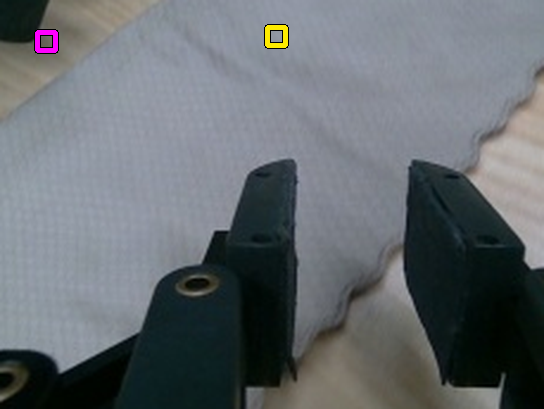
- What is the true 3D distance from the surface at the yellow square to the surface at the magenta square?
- 9.1 cm
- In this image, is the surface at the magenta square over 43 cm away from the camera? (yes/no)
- No
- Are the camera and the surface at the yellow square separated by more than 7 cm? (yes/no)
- Yes
